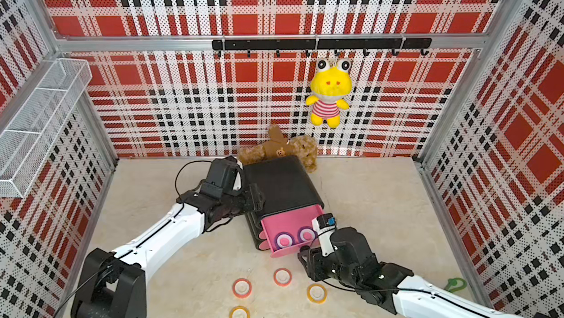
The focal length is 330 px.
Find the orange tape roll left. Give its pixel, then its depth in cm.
(240, 317), 86.8 cm
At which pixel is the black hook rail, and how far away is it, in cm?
(394, 44), 90.2 cm
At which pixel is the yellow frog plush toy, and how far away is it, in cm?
(330, 85), 93.6 cm
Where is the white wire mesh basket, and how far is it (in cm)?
(8, 169), 69.7 cm
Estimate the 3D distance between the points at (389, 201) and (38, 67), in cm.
111.0
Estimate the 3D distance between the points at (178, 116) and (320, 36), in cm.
54.0
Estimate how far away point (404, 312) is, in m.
0.57
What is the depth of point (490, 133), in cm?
93.9
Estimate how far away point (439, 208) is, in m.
1.14
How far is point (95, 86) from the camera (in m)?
1.05
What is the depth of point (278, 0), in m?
0.85
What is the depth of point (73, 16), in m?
0.87
